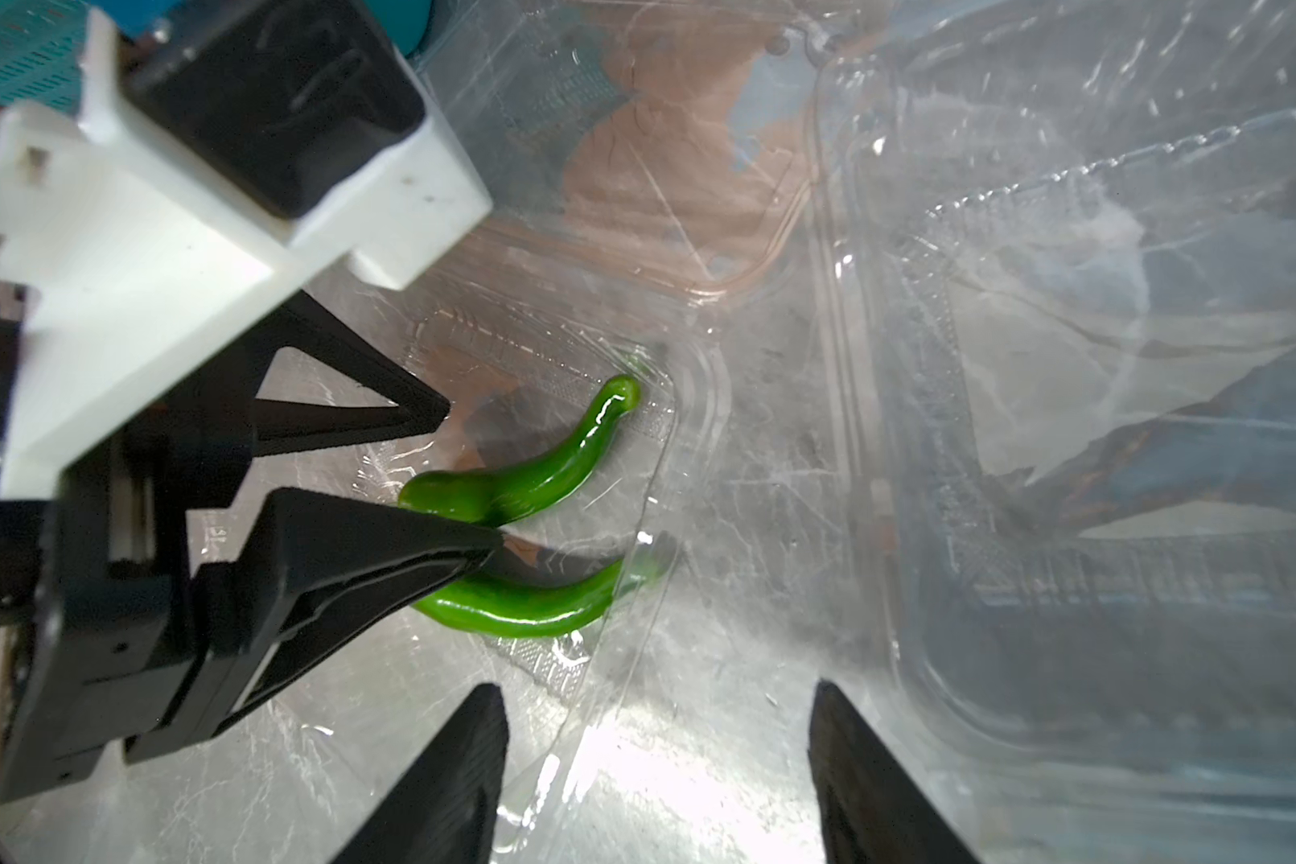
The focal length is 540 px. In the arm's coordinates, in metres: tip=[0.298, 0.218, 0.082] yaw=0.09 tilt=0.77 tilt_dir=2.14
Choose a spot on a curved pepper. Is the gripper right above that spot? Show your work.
Curved pepper: at (485, 605)
Spot straight below the gripper: (756, 640)
Error right in the picture ≈ -0.092 m
Error up in the picture ≈ 0.005 m
Picture right, in the arm's axes = (cos(yaw), sin(yaw)) = (cos(0.09), sin(0.09)) = (0.996, 0.090)
Picture up, in the arm's axes = (-sin(yaw), cos(yaw)) = (-0.090, 0.996)
Move = error right * picture right + error up * picture up = -0.092 * (0.996, 0.090) + 0.005 * (-0.090, 0.996) = (-0.092, -0.003) m
New position = tip + move = (0.298, 0.218) + (-0.092, -0.003) = (0.206, 0.215) m
Length of the move = sqrt((-0.092)^2 + (-0.003)^2) = 0.092 m
Lined up (within 0.02 m)? 0.092 >= 0.02, so no
